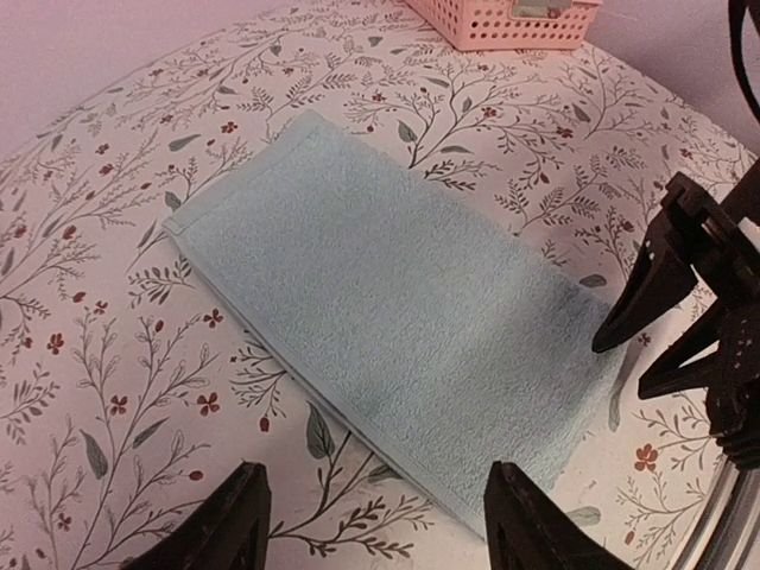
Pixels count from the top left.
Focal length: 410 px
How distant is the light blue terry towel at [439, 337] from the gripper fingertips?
14.3 centimeters

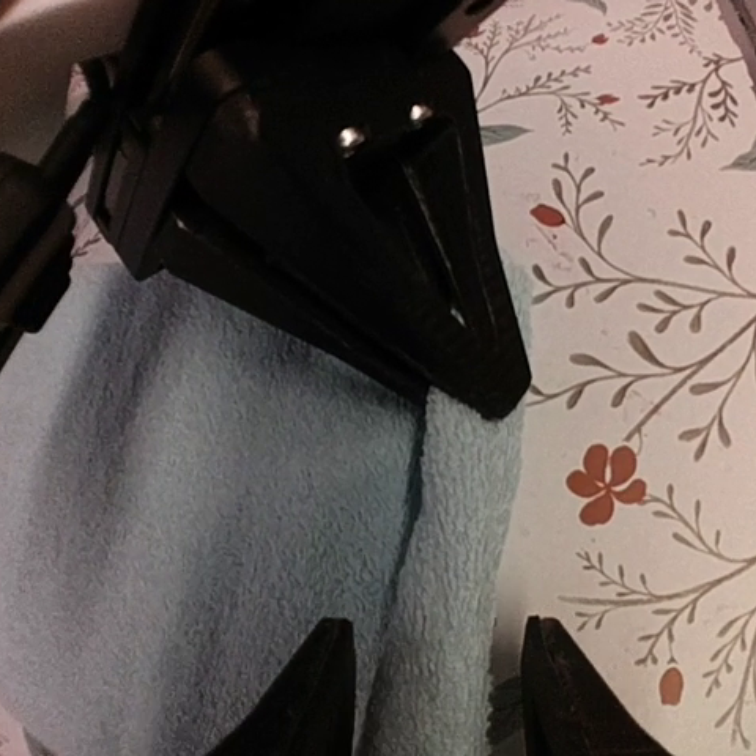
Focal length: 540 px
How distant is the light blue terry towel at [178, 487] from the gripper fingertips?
8.2 centimeters

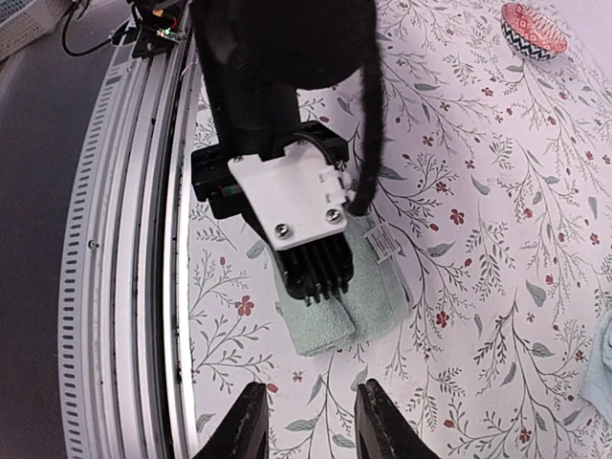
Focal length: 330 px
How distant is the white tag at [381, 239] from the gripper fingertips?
22.7 centimeters

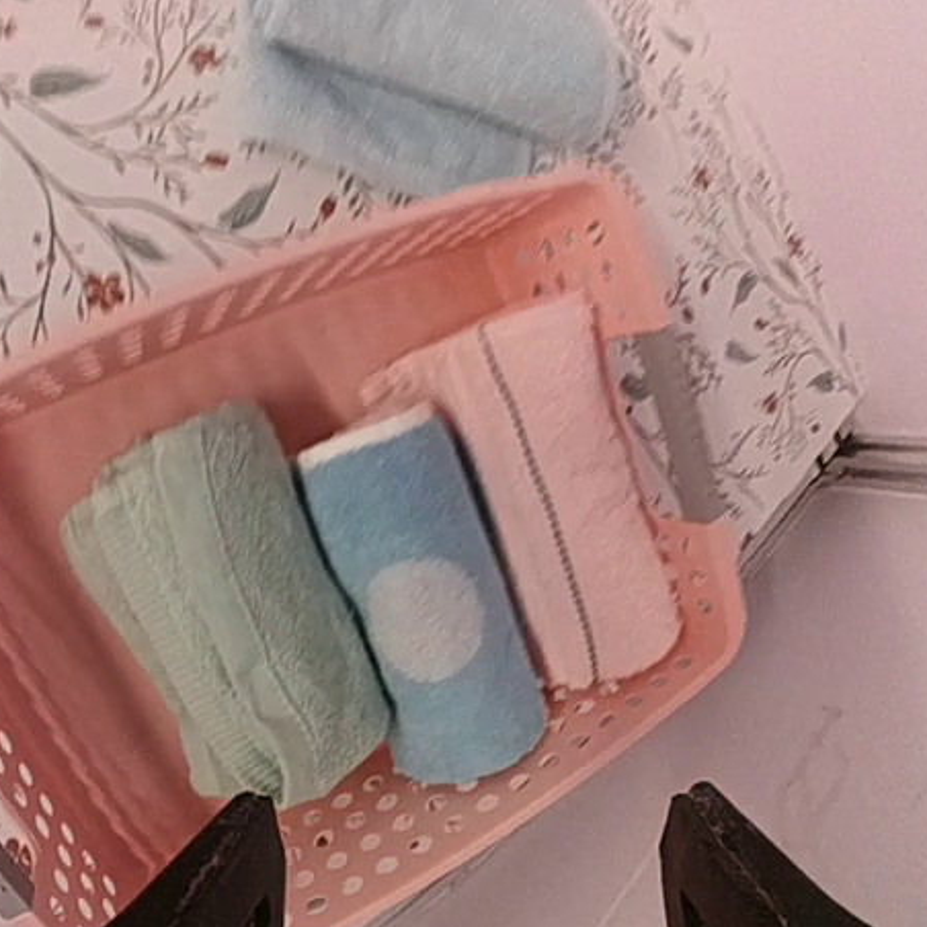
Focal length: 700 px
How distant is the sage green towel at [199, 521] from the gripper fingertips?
13.5 centimeters

